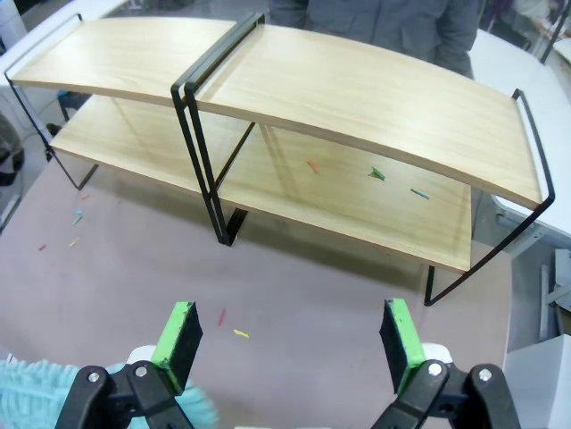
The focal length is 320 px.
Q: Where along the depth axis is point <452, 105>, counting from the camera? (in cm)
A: 33.2
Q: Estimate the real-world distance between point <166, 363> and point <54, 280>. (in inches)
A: 25.7
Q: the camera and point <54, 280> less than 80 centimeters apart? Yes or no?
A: yes
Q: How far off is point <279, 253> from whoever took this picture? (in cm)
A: 60.7
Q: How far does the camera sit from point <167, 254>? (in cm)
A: 59.9
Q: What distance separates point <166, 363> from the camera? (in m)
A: 0.095
